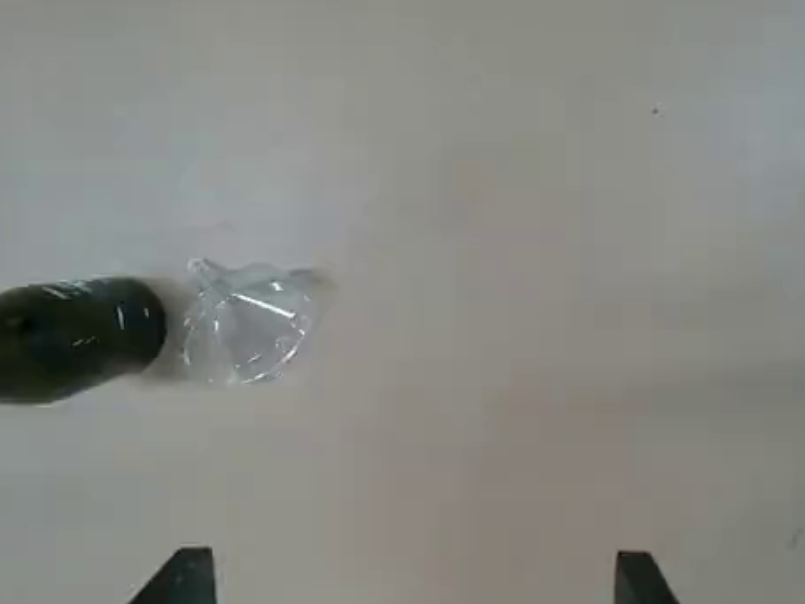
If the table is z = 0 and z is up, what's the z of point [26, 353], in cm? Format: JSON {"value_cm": 16.2}
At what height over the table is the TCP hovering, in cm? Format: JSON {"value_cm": 44.9}
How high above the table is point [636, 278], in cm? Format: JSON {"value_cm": 0.0}
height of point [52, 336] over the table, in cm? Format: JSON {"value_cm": 14.2}
